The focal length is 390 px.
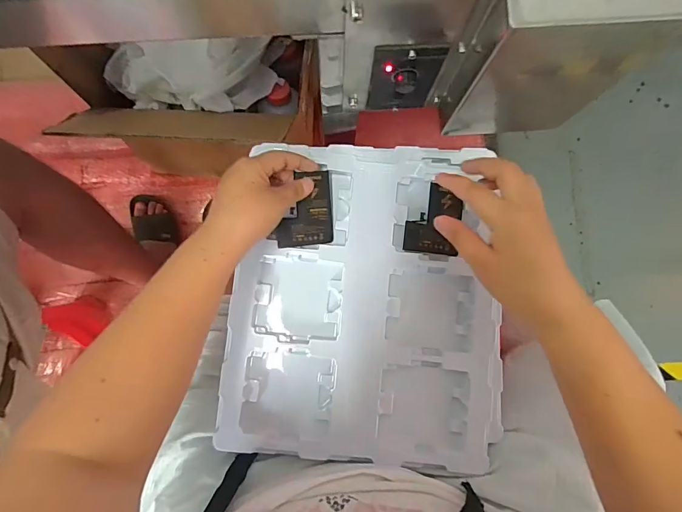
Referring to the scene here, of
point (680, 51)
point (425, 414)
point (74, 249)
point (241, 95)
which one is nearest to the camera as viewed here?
point (425, 414)

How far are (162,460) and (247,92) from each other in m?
0.592

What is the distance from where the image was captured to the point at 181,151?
786mm

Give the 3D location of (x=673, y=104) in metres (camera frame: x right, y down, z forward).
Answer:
(0.881, -0.402, 1.041)

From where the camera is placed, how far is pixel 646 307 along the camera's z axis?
1.033 metres

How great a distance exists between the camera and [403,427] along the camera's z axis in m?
0.409

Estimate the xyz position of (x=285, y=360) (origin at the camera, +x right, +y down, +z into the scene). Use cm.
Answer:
(-5.8, 10.9, 41.2)

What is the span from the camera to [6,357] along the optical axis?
43.8cm

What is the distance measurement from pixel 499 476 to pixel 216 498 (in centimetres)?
28.5

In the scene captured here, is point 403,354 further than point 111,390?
Yes

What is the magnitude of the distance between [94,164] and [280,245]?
2.489 ft

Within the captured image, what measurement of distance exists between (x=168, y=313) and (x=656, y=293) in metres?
1.228

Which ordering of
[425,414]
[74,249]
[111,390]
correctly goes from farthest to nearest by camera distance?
[74,249]
[425,414]
[111,390]

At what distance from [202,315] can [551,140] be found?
104.1 centimetres

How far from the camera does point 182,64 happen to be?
64.8cm

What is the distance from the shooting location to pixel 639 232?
1.058 m

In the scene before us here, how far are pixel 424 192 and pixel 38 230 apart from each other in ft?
1.836

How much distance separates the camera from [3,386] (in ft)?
1.411

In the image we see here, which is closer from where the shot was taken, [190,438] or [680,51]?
[190,438]

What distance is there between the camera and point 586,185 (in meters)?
1.016

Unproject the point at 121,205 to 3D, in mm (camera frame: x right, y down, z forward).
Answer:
(-520, -119, 932)

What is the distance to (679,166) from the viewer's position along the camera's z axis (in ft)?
3.390

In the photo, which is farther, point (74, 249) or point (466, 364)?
point (74, 249)
